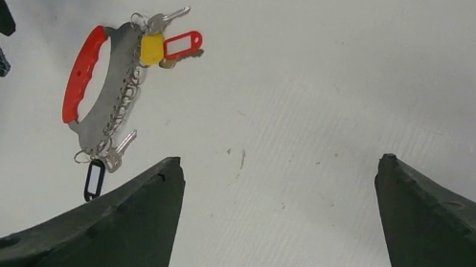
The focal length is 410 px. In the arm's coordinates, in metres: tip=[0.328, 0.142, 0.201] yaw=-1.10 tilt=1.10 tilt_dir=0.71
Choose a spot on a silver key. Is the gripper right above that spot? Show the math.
Silver key: at (111, 159)
Spot straight below the gripper: (386, 174)
Offset right in the picture ≈ -0.290 m
Offset up in the picture ≈ 0.020 m
Picture right, in the arm's axes = (cos(yaw), sin(yaw)) = (cos(-1.10), sin(-1.10)) = (0.454, -0.891)
Picture up, in the arm's axes = (-sin(yaw), cos(yaw)) = (0.891, 0.454)
Move = offset right × picture right + offset up × picture up = -0.290 × (0.454, -0.891) + 0.020 × (0.891, 0.454) = (-0.114, 0.267) m
Goal = tip + move = (0.328, 0.142) + (-0.114, 0.267) = (0.214, 0.409) m
Distance to move = √((-0.114)² + 0.267²) = 0.290 m
Lined up (within 0.02 m)? 0.290 ≥ 0.02, so no
